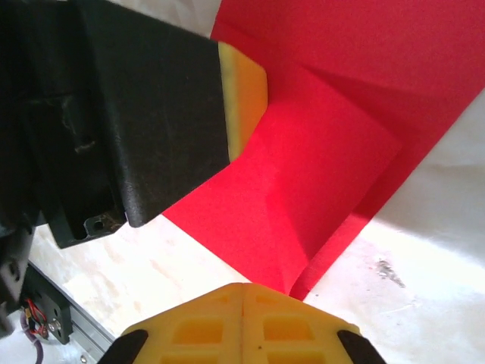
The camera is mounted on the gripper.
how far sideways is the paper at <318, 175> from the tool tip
3.0 cm to the right to line up with the paper at <318, 175>.

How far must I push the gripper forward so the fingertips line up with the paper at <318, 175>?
Looks like 4.0 cm.

